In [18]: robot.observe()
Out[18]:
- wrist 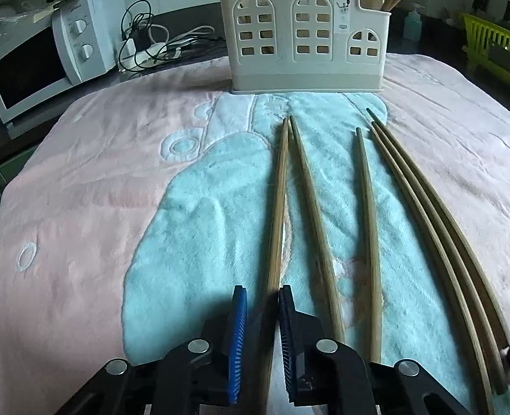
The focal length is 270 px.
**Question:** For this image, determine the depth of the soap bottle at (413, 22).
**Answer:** ~69.9 cm.

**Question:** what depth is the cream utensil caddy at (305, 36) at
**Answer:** ~24.9 cm.

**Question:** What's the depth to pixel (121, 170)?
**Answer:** ~21.4 cm.

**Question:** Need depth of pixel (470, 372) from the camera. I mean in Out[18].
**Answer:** ~8.1 cm.

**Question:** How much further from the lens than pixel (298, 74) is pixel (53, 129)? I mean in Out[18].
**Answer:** ~5.5 cm.

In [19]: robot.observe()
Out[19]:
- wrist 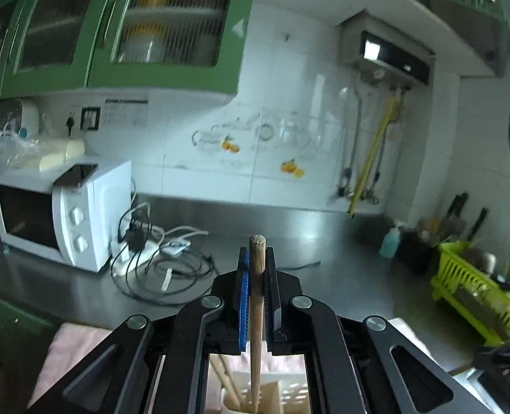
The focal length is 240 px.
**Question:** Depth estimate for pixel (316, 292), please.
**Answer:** ~63.9 cm.

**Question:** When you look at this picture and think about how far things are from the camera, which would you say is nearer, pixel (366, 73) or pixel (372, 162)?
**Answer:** Pixel (366, 73).

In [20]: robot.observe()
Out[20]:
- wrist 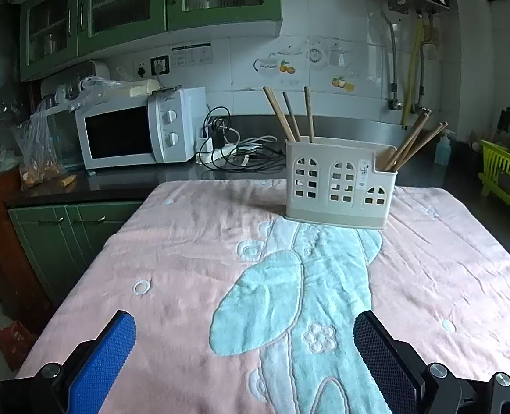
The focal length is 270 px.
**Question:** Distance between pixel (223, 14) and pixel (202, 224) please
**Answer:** ~67.1 cm.

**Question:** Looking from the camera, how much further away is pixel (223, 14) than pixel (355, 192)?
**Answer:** ~24.8 cm.

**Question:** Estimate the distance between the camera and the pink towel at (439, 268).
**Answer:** ~34.6 cm.

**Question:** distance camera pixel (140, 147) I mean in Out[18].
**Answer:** ~23.6 cm.

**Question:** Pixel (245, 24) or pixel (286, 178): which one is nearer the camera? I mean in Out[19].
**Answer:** Pixel (245, 24).

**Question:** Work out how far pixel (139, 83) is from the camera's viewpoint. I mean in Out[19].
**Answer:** ~43.3 cm.

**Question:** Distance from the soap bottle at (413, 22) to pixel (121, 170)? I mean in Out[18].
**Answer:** ~108.3 cm.

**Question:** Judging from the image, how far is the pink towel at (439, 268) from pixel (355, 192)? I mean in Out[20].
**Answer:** ~19.0 cm.

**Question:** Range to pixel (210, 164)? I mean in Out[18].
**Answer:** ~20.4 cm.

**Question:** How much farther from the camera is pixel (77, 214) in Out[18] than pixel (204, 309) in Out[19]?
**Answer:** 10.4 cm.

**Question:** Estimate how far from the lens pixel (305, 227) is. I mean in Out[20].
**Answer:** ~46.9 cm.

